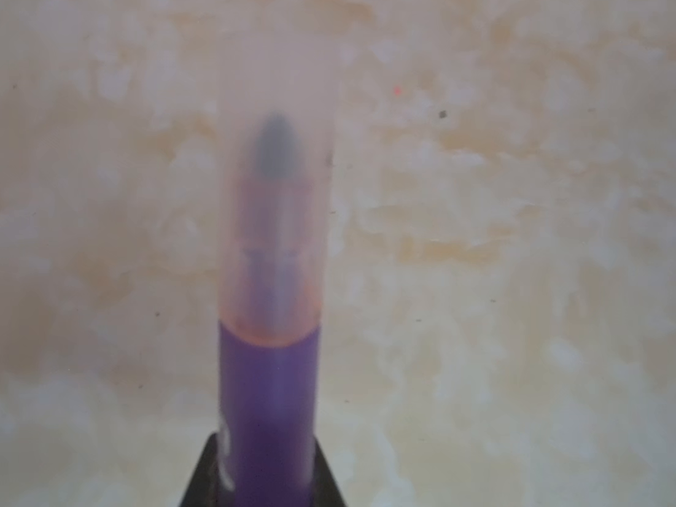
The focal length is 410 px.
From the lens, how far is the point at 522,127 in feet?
0.732

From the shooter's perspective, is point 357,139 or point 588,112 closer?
point 357,139

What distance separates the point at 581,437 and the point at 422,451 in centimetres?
7.6

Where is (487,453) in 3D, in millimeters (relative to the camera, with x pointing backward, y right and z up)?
(-198, 61, -79)

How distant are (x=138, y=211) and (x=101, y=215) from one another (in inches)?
0.59

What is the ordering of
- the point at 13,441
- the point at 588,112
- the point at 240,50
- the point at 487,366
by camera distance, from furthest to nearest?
1. the point at 588,112
2. the point at 487,366
3. the point at 240,50
4. the point at 13,441

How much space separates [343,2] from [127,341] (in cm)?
17.7

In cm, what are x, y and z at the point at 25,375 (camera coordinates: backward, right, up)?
(-13.9, -11.7, -4.4)

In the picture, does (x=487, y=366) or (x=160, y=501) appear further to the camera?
(x=487, y=366)

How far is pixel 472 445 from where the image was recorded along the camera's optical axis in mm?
196

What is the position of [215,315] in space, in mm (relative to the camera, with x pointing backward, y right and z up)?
(-165, -51, -24)

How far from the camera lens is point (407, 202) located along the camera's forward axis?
0.198 metres

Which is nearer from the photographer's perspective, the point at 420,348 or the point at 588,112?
the point at 420,348

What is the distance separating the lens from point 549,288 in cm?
21.7

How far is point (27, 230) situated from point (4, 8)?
0.092 metres

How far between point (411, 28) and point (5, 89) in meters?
0.189

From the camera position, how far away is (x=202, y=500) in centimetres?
6.4

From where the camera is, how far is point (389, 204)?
19.5 cm

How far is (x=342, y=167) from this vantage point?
0.623 ft

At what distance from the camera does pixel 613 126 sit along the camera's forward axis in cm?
24.1

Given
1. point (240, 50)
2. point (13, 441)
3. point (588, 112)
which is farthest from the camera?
point (588, 112)

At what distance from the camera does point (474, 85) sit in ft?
0.712

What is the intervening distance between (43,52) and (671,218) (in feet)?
1.019
